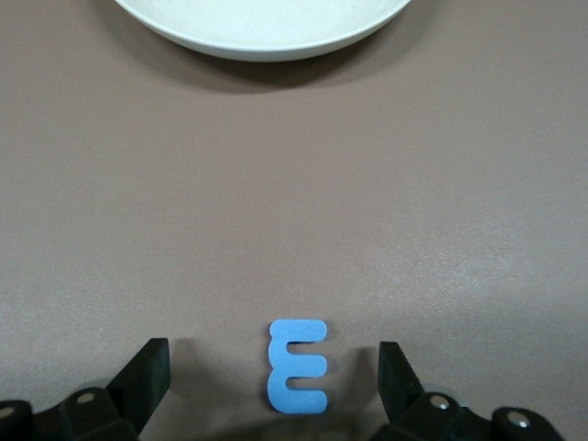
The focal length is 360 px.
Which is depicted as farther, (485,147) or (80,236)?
(485,147)

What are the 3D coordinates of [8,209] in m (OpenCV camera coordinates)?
(-0.136, -0.007, 0.166)

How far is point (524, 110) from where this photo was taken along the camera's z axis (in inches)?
7.59

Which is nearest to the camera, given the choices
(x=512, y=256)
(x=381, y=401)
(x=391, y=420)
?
(x=391, y=420)

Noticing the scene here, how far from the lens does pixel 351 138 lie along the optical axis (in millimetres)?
184

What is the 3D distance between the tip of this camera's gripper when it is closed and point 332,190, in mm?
84

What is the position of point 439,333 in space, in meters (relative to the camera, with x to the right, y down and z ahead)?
(0.063, 0.048, 0.156)

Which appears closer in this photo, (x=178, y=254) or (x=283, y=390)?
(x=283, y=390)

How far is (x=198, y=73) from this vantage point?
0.19 metres

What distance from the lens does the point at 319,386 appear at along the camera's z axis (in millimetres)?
149

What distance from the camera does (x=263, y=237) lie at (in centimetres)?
16.7

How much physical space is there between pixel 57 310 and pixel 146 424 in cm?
6.6

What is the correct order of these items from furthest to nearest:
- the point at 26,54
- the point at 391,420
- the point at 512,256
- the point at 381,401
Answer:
1. the point at 26,54
2. the point at 512,256
3. the point at 381,401
4. the point at 391,420

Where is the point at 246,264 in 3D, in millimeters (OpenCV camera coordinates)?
(-23, 18, 163)

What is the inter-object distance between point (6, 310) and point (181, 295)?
7.5cm

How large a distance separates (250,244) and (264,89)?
0.09m

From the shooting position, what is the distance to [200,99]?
0.616ft

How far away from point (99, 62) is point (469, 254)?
21.7 cm

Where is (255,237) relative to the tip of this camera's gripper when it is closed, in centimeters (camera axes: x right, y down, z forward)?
(-0.9, -5.6, 0.2)

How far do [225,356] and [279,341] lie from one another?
0.03m

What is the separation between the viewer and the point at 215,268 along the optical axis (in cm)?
16.2

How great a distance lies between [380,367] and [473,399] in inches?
1.71

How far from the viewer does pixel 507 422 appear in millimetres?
94

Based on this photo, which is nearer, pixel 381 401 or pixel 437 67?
pixel 381 401

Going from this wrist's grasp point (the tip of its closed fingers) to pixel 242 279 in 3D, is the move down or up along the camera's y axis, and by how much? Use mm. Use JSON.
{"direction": "up", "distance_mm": 37}

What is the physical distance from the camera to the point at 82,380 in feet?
0.48

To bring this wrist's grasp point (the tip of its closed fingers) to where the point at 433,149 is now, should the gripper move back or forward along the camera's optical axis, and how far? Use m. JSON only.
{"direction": "forward", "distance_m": 0.020}
